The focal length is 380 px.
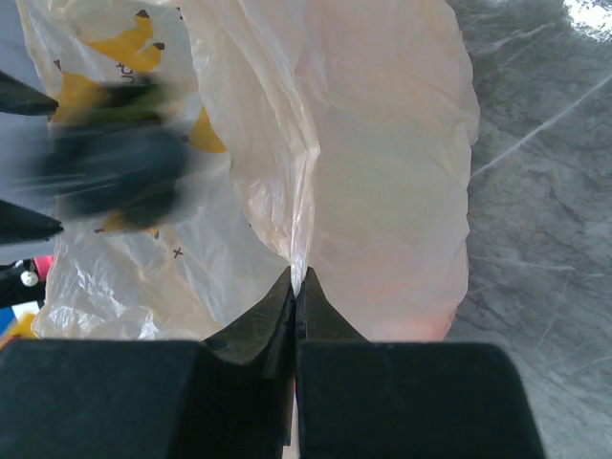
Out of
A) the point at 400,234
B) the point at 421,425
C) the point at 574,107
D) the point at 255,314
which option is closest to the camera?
the point at 421,425

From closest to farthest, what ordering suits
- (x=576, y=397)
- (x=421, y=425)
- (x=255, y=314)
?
(x=421, y=425) < (x=255, y=314) < (x=576, y=397)

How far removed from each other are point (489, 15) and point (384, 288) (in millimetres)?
184

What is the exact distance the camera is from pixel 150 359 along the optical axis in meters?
0.03

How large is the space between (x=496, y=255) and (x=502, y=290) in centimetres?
2.6

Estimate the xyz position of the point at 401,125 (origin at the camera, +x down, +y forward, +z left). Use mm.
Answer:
(-53, 194, -45)

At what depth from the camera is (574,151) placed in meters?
0.22

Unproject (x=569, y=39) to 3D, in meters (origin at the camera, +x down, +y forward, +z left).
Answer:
(-0.105, 0.208, -0.143)

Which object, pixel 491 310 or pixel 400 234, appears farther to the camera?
pixel 491 310

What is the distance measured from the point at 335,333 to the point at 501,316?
0.24 m

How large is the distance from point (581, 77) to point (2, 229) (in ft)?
0.99

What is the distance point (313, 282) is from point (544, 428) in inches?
10.29

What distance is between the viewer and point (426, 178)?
20.0 centimetres

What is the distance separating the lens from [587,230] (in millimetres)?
224

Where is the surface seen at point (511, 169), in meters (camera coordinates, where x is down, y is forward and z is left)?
(-0.038, 0.246, -0.131)

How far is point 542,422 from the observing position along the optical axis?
0.893 ft

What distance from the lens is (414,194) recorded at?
0.20 metres

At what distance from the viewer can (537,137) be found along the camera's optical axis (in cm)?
23.1

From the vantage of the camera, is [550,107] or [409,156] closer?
[409,156]

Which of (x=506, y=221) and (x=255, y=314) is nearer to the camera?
(x=255, y=314)

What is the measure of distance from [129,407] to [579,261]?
0.27 metres

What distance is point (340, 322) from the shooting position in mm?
89

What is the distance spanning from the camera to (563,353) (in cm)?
25.1
